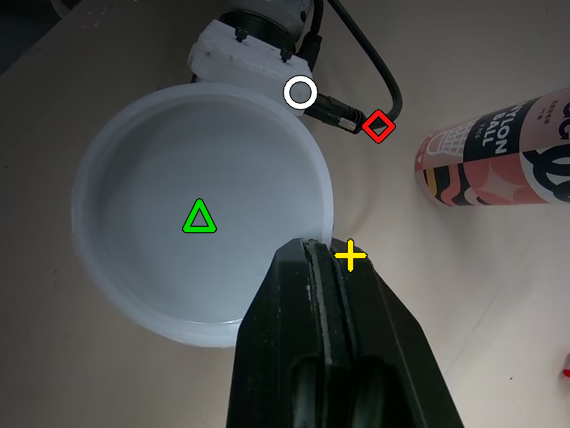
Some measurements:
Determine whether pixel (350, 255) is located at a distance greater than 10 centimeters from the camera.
no

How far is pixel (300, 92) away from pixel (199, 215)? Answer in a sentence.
A straight line from pixel (300, 92) to pixel (199, 215) would be 5.6 centimeters long.

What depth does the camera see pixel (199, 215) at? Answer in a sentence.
The picture puts pixel (199, 215) at a depth of 10.4 centimeters.

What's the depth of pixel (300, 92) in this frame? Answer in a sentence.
The camera is separated from pixel (300, 92) by 12.1 centimeters.

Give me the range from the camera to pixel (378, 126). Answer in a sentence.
Relative to the camera, pixel (378, 126) sits at a depth of 17.4 centimeters.

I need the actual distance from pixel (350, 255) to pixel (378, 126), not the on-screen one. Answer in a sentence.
A string stretched from pixel (350, 255) to pixel (378, 126) would measure 11.7 centimeters.

